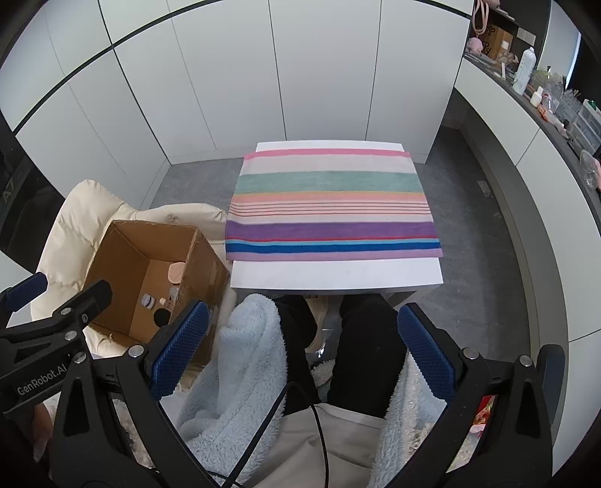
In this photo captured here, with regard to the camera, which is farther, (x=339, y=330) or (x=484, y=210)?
(x=484, y=210)

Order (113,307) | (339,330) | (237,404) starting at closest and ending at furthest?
(237,404) < (113,307) < (339,330)

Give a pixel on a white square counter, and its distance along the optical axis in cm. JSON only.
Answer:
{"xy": [338, 272], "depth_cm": 54.0}

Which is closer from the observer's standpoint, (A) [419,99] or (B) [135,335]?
(B) [135,335]

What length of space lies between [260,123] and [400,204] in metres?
0.925

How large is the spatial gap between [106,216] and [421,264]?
91.7 centimetres

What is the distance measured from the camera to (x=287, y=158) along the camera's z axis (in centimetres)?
73.7

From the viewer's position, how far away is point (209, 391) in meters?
0.338

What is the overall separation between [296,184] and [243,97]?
2.372 ft

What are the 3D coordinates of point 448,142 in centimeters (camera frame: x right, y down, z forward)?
(116.0, -74.6, 144.5)

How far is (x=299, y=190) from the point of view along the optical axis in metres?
0.667

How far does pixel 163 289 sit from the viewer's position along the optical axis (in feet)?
1.849

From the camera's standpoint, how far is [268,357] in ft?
1.058

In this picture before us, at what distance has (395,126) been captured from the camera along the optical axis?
3.646 feet

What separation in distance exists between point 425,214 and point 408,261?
0.169 m

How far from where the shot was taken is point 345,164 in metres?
0.713

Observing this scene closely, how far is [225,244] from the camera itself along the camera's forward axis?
59.0 centimetres

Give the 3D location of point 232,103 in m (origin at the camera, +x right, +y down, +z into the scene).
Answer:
(-0.371, -0.717, 1.055)
